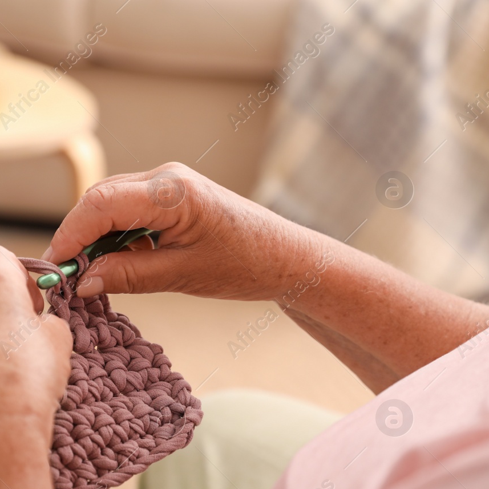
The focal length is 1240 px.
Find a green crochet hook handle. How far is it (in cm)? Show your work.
Position in the image: (93, 253)
Endpoints: (37, 285), (149, 228)
Span in pixels = √((149 - 37)² + (285 - 228)²) = 126 px
Actual span ≈ 7.0 cm
Distance from the camera = focal length · actual span / span in pixels = 1240 · 7.0 / 126 = 68.9 cm
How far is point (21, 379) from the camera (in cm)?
58.3
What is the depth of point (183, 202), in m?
0.682
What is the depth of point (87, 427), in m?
0.629
